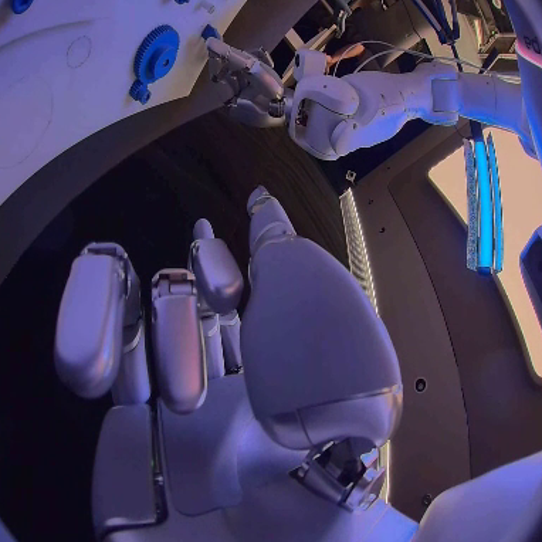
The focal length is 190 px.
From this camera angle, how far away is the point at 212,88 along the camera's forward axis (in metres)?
0.377

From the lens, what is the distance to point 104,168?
20.3cm

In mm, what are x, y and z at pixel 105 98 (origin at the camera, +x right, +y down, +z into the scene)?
(-170, -144, 117)

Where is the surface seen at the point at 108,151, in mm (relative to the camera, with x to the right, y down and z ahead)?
(-232, -138, 189)

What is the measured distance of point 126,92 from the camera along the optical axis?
141 mm

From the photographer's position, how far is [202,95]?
364 mm

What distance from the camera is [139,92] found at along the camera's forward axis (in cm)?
14.8

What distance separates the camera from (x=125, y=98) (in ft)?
0.480

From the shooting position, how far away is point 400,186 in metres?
2.186

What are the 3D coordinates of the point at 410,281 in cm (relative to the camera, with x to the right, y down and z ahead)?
(138.2, 9.6, 161.3)

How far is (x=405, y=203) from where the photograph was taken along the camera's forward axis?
202.5 cm

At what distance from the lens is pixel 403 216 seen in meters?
1.983

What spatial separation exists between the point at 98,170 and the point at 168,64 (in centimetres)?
16.4

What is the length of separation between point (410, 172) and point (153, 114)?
2987mm
